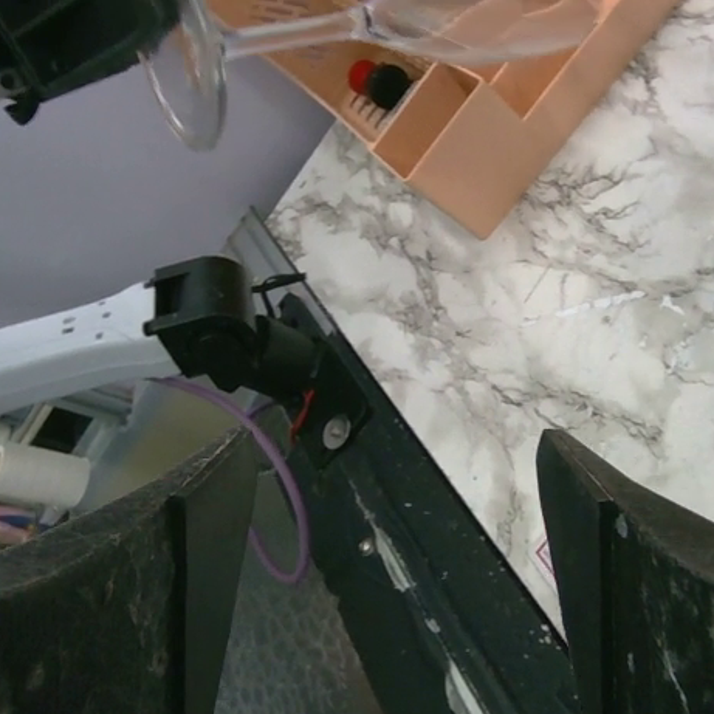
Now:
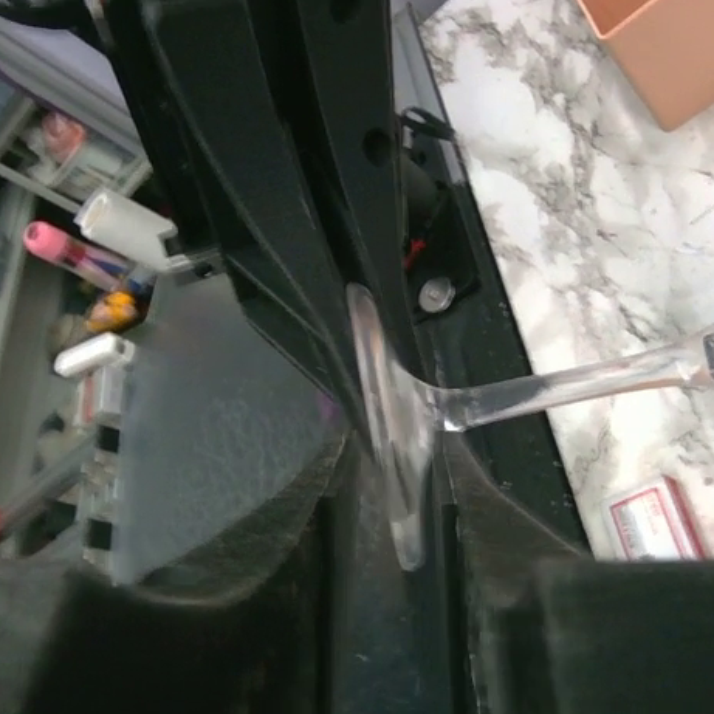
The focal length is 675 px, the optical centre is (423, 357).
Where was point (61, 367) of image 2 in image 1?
out of view
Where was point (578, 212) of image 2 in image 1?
[436, 323]
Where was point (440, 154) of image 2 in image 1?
[308, 314]
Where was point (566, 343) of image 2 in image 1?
[458, 431]
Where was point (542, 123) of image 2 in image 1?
[386, 264]
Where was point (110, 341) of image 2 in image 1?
hidden
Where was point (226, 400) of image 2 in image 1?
hidden
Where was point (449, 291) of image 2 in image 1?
[348, 425]
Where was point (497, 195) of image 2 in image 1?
[367, 332]
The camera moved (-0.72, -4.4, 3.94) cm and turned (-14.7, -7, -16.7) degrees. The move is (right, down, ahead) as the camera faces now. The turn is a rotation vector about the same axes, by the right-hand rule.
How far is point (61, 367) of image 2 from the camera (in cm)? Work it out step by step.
Match in image 1: out of view, so can't triangulate
Estimated depth ≈ 83.3 cm
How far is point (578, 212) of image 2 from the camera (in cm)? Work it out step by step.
Match in image 1: (436, 323)
Lens distortion: small
With the camera's turn undone = (436, 323) rotated by (14.7, 7, 16.7) degrees = (557, 162)
Parallax in y = 162 − 212 = -50 px
Pixels from centre = 162 − 357 = -195 px
Depth = (focal length × move down − pixels from centre × move ahead) ÷ parallax = (675 × (-4.4) − (-195) × 3.94) ÷ (-50) = (-2970 − (-768.3)) ÷ (-50) = -2201.7 ÷ (-50) = 44.0 cm
